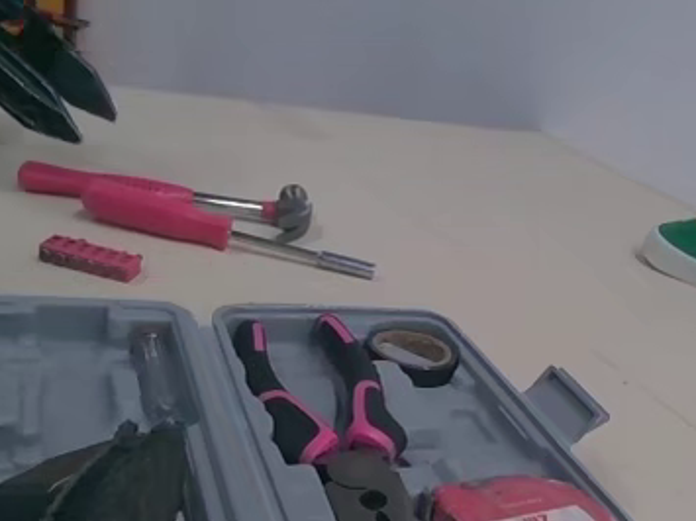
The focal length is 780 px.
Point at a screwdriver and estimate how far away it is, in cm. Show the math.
Location: (114, 202)
Edge pixels: (82, 195), (373, 267)
Size in pixels = sqrt((373 - 82)^2 + (267 - 195)^2) = 300 px
Actual size ≈ 16.6 cm
Depth = focal length * actual size / size in pixels = 780 * 16.6 / 300 = 43.2 cm
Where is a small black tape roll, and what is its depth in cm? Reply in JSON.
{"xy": [424, 355], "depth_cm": 36.7}
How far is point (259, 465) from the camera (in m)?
0.254
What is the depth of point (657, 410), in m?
0.389
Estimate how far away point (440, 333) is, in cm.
37.0
